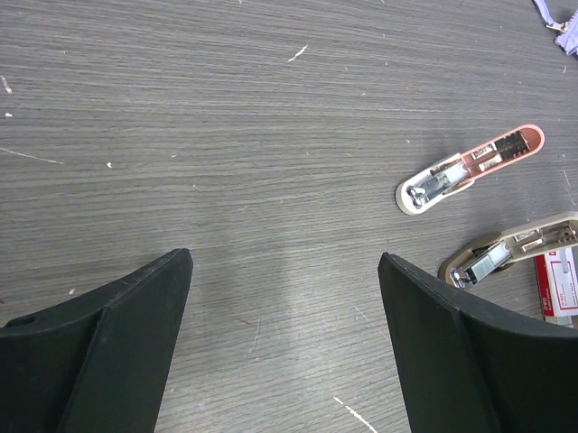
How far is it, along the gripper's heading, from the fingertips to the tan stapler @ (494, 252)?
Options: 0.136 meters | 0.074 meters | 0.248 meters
0.074 meters
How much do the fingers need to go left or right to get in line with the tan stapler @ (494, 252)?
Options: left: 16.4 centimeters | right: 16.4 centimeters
right: 16.4 centimeters
